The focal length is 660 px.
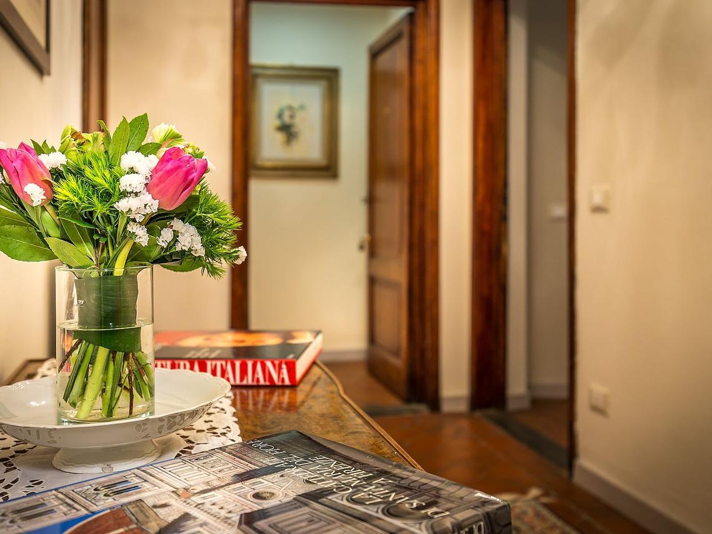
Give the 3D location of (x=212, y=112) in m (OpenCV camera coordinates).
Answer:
(-0.73, -0.78, 3.37)

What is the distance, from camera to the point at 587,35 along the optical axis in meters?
2.66

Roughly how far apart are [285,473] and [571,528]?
2030 millimetres

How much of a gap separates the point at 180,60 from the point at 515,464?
2530 mm

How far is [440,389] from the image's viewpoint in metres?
3.79

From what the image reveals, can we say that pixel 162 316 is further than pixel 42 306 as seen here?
Yes

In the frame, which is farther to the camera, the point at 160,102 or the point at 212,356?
the point at 160,102

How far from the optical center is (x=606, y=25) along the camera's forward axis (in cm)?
254

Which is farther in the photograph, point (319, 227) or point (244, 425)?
point (319, 227)

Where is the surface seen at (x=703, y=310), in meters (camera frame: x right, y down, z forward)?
(1.08, 0.14, 2.08)

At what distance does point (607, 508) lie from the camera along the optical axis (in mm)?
2538

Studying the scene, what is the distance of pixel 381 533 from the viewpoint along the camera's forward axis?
50 centimetres

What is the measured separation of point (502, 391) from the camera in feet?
12.5

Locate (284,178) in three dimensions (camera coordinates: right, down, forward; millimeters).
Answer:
(-545, -671, 5030)

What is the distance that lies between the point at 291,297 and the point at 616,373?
9.78 feet

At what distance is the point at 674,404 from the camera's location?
2225mm

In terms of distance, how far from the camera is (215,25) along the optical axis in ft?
11.1

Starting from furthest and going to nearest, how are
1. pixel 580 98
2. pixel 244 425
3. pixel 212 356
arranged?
pixel 580 98 → pixel 212 356 → pixel 244 425

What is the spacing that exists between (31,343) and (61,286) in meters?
0.82

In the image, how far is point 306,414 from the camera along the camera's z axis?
101 centimetres

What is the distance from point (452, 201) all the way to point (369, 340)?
1.40m

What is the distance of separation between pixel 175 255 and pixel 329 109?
14.3 feet

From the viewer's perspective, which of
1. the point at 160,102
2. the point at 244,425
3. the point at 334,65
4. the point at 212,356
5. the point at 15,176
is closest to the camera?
the point at 15,176
